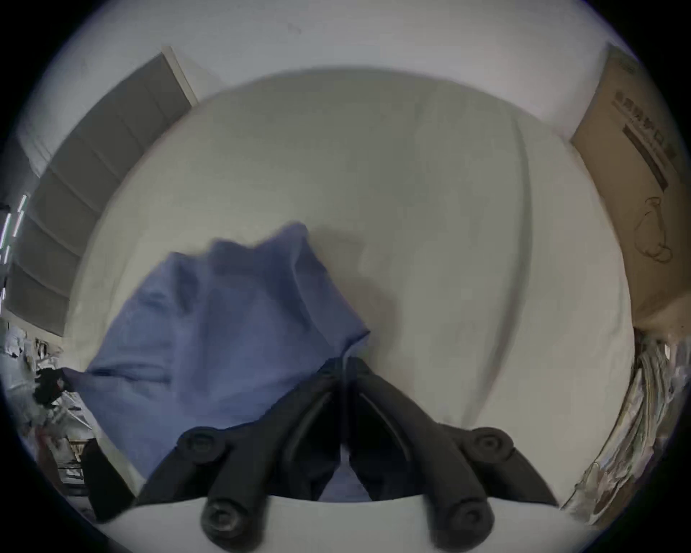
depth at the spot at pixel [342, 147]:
23.3 cm
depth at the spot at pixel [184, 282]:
16.1 cm
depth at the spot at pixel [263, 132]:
27.4 cm
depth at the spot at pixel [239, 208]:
21.2 cm
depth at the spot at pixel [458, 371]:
13.7 cm
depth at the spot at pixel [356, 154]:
22.6 cm
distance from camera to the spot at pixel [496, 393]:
12.5 cm
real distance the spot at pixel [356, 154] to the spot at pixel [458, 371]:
25.7 cm
